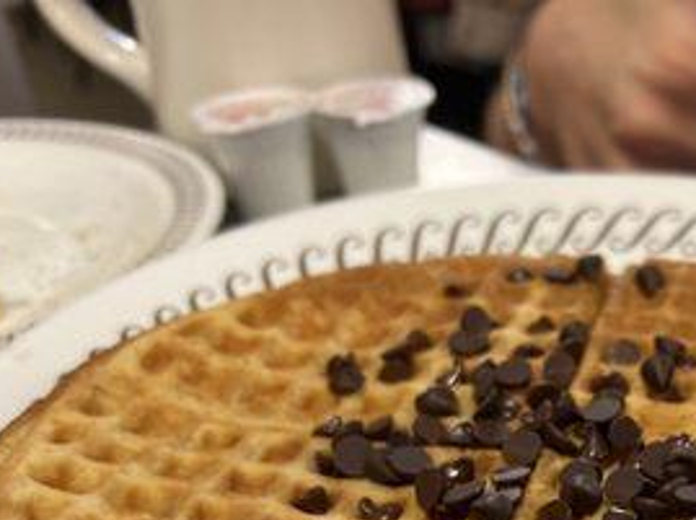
- The creamer cup lid located at (376, 99): more than 29 centimeters from the lens or not? (yes/no)
- yes
- Give the depth of pixel (296, 397) relative to the camera. I need it in cm. Answer in a sentence.
- It's 54.6 centimeters away.
- Please give distance of pixel (348, 78) from the creamer cup lid located at (376, 99). I need it in cm. Tell me briefly.
- About 2.7 centimeters.
- distance from pixel (322, 84) to pixel (16, 42) in cm? Answer in a sentence.
- I get 27.5 centimeters.
- Pixel (16, 42): how much farther than pixel (322, 84) in cm? Answer in a sentence.
- It's 20.3 centimeters deeper.
- Give me the range from the camera to pixel (348, 78). I need it in cm. Answer in a sentence.
- I'd estimate 68.9 centimeters.
